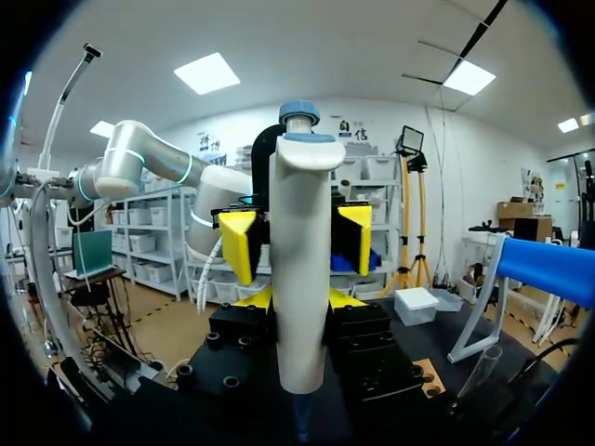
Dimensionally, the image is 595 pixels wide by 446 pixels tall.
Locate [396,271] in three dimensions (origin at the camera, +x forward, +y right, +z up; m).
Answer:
(1.623, 0.878, -0.502)

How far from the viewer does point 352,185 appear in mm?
1797

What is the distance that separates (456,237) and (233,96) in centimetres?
355.8

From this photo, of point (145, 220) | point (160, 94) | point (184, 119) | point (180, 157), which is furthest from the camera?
point (184, 119)

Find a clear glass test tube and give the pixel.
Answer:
[479, 372]

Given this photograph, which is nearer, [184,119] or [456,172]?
[456,172]

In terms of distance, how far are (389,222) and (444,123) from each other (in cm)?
184.3

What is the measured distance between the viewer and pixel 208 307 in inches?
76.76

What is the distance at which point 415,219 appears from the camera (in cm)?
214.3

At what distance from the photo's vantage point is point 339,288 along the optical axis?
194.0cm

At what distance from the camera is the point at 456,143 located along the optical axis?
206.0cm

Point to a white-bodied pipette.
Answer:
[297, 269]

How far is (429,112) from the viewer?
2.100 metres

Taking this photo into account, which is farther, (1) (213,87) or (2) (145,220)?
(2) (145,220)

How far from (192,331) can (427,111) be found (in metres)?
3.915

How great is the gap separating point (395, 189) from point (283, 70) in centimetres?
180.1

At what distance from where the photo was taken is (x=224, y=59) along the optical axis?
4.458ft

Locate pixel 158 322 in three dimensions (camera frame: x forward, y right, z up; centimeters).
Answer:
(140.3, -148.0, -108.9)

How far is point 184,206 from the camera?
2.035 meters
